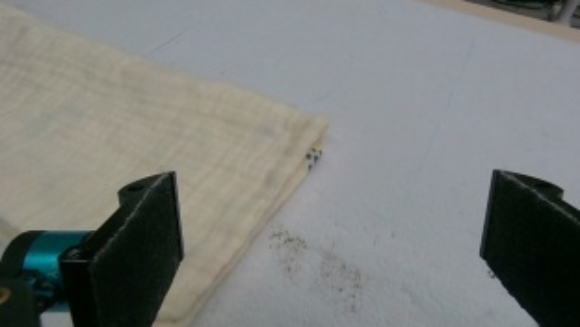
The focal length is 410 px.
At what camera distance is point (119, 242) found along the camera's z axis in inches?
2.82

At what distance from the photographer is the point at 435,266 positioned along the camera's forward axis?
0.599 feet

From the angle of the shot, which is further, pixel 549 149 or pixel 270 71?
pixel 270 71

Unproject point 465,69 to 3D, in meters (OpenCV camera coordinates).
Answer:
(0.129, -0.069, 0.298)

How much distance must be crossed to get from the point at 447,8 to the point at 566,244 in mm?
343

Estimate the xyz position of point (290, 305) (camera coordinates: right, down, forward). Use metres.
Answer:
(0.000, 0.060, 0.167)

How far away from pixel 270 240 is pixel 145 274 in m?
0.110

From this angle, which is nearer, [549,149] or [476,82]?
[549,149]

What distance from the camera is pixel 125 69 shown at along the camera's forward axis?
0.262 m

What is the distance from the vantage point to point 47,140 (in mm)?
231

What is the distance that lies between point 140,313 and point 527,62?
32.8cm

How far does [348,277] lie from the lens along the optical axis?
0.581ft

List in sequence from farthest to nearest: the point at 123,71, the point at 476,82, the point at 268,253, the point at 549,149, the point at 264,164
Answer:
1. the point at 476,82
2. the point at 123,71
3. the point at 549,149
4. the point at 264,164
5. the point at 268,253

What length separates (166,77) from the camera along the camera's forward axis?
0.257 metres

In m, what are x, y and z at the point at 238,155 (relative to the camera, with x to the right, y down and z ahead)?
(-0.028, -0.004, 0.225)

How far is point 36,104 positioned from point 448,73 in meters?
0.279

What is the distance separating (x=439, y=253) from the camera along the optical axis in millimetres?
187

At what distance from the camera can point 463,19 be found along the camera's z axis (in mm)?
352

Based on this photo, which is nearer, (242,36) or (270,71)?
(270,71)

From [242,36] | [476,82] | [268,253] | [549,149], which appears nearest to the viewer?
[268,253]

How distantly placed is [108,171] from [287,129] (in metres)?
0.100

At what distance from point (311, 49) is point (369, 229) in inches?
6.55

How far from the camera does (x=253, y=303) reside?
0.167 m
